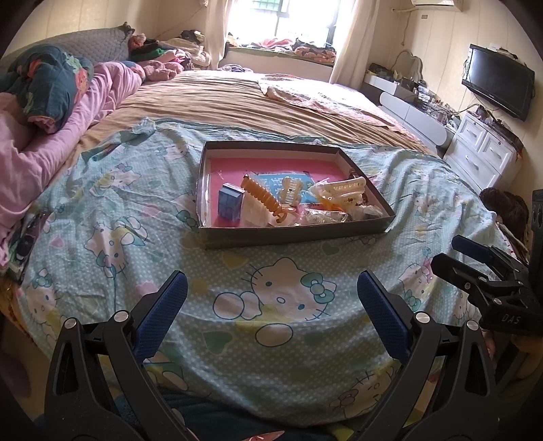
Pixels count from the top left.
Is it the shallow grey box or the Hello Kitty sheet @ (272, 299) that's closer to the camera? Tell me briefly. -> The Hello Kitty sheet, it seems.
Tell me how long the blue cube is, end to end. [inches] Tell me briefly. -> Roughly 1.9 inches.
